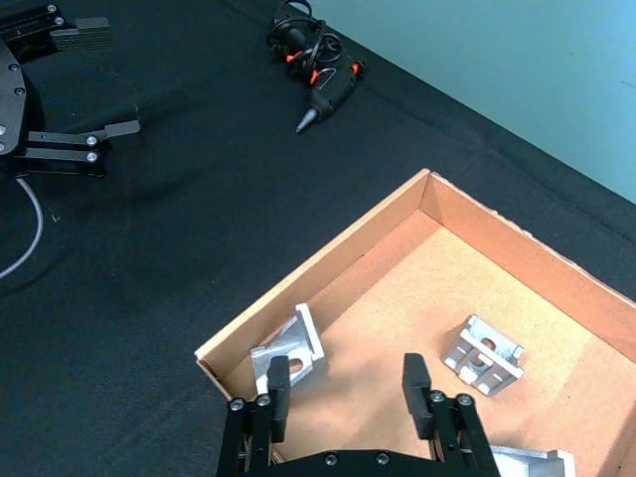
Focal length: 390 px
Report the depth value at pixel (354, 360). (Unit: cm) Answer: It's 24.1cm away.
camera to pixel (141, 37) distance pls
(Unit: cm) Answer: Somewhere near 45.0cm.
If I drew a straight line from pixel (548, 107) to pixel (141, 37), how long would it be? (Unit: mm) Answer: Approximately 580mm.
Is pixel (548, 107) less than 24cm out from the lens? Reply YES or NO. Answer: NO
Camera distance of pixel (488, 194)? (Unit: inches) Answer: 12.8in from the camera.
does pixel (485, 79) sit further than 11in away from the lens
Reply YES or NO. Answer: YES
